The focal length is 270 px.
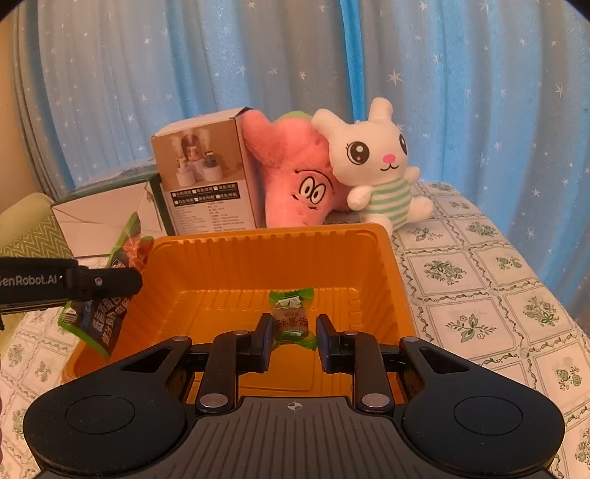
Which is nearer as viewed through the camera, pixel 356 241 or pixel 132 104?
pixel 356 241

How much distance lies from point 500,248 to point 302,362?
0.314 metres

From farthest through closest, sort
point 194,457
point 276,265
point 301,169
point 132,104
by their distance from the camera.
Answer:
point 132,104
point 301,169
point 276,265
point 194,457

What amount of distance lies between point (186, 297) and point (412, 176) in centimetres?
34.2

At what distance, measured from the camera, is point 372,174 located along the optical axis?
0.329 metres

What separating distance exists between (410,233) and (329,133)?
0.181m

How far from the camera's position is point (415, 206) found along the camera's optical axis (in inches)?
14.07

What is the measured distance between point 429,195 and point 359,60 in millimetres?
295

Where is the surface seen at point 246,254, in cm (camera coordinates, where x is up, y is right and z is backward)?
(0.0, -5.2, -29.9)

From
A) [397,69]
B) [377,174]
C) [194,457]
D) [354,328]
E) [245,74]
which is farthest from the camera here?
[245,74]

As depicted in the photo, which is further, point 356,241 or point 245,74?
point 245,74

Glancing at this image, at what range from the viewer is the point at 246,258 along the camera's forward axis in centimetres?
30.1

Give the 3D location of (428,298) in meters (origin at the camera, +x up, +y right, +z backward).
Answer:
(-0.048, 0.146, -0.273)

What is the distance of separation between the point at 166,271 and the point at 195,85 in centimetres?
57.9

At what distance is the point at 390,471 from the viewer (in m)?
0.035

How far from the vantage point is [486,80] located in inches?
15.42

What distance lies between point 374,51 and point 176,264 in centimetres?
49.5

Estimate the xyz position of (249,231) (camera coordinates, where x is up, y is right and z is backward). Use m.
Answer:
(0.025, -0.049, -0.296)

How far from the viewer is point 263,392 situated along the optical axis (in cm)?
21.3

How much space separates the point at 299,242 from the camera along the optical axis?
0.286 meters

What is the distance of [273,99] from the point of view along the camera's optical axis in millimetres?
559

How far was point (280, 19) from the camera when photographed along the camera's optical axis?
41.9 cm

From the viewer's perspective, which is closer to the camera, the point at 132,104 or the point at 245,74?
the point at 245,74
